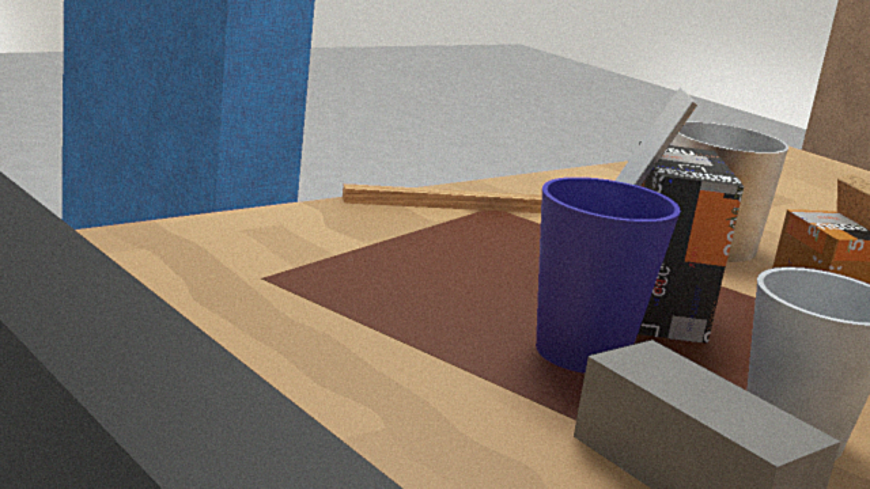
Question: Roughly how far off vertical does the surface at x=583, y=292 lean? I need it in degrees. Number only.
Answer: 7

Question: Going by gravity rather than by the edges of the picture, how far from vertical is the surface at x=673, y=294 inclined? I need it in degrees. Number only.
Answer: 0

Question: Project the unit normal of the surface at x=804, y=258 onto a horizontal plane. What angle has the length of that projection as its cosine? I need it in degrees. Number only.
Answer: 0

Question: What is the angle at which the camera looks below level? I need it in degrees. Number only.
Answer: 20

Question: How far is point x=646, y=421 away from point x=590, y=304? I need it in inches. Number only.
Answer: 4.3

